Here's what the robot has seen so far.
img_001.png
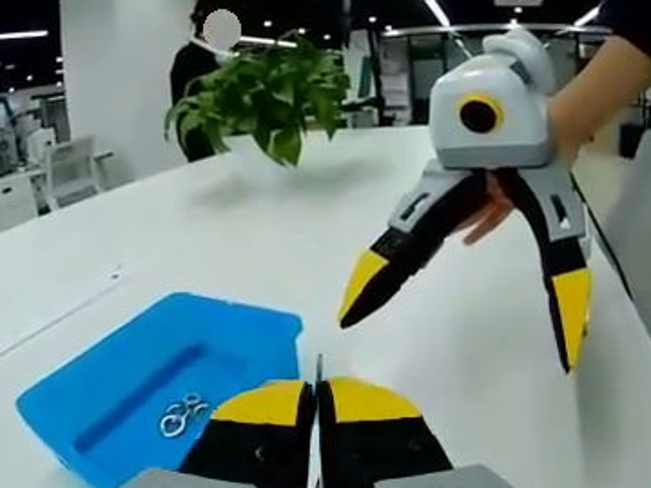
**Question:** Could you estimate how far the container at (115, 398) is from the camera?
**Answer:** 9.1 inches

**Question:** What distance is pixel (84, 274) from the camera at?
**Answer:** 18.2 inches

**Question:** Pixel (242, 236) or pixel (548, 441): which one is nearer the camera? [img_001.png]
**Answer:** pixel (548, 441)

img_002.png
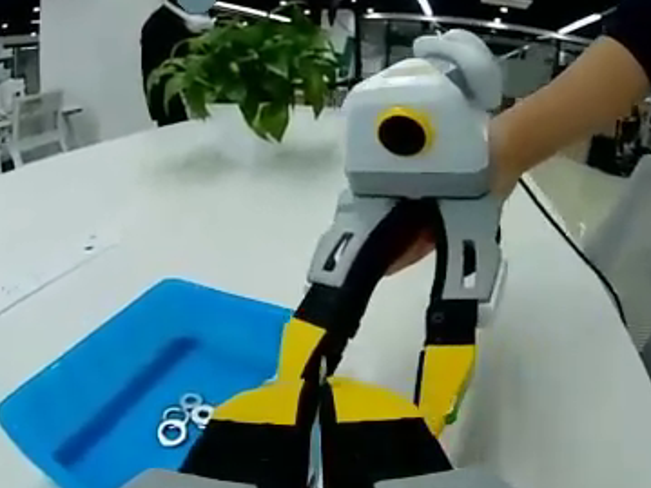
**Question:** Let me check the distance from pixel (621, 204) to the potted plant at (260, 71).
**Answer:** 25.1 inches

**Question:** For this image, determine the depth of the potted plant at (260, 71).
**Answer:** 25.5 inches

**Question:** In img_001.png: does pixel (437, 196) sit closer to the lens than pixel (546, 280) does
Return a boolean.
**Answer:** false

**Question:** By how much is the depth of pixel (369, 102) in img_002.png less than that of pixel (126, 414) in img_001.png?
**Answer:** 2.4 inches

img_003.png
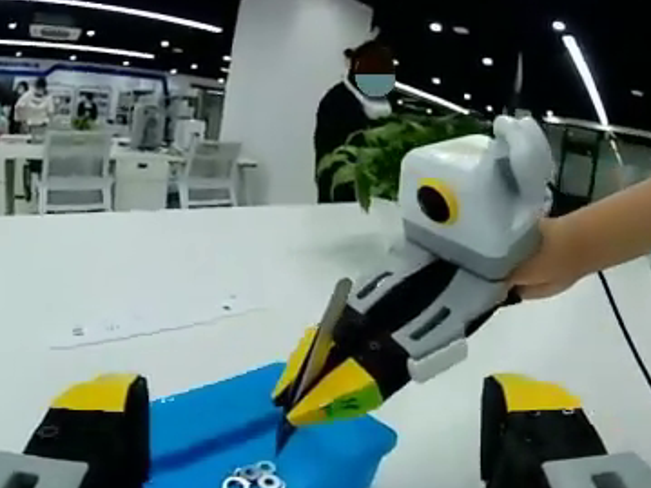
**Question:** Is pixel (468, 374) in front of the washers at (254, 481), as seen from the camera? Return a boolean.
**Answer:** false

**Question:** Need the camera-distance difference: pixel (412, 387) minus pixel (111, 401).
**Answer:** 11.3 inches

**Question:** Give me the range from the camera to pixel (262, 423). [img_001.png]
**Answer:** 3.4 inches

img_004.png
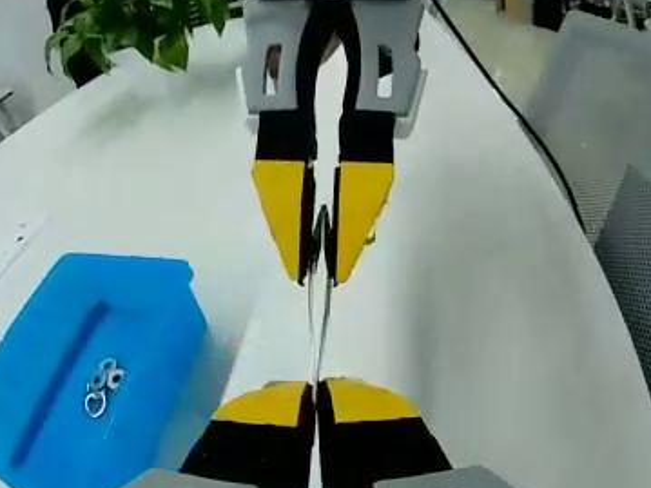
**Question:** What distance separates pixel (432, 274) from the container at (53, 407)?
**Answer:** 11.1 inches

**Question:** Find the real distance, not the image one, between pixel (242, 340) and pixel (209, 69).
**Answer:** 30.7 inches

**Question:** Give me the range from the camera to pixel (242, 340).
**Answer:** 9.3 inches

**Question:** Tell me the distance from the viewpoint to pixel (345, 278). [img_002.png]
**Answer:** 7.4 inches

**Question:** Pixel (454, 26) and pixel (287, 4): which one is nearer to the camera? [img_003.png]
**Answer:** pixel (287, 4)

